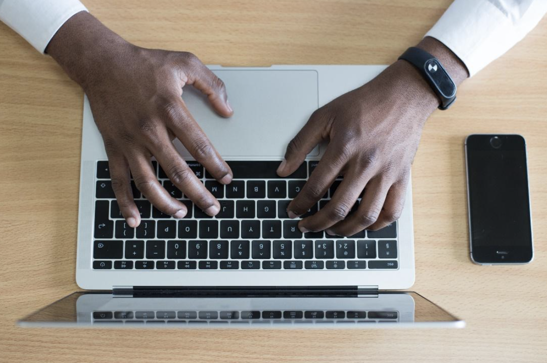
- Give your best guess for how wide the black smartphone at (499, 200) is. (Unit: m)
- 0.057 m
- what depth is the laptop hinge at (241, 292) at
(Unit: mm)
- 534 mm
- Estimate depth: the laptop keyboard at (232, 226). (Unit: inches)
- 21.2 in
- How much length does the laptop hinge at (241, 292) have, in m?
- 0.240 m
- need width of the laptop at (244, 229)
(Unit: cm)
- 30.4 cm
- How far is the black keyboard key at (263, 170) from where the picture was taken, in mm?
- 546 mm
